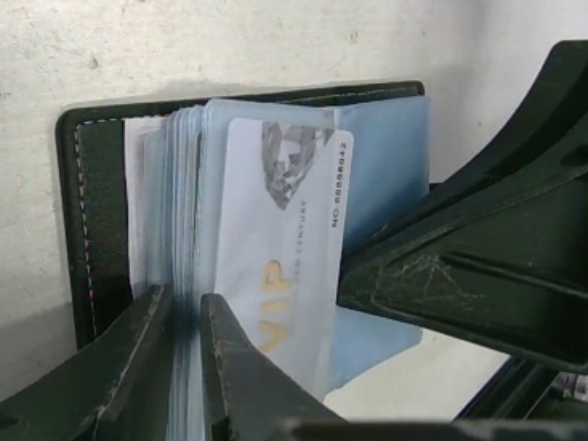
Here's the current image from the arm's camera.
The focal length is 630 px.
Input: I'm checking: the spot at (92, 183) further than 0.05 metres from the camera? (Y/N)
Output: Y
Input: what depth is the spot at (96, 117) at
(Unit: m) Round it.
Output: Depth: 0.13 metres.
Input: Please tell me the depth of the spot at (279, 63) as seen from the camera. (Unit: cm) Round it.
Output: I'd say 18 centimetres.
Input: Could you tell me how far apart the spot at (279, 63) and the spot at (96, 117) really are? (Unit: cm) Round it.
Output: It's about 7 centimetres.
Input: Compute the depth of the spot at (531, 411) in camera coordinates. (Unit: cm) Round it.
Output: Maybe 42 centimetres.
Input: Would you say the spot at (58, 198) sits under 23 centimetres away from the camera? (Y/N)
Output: Y
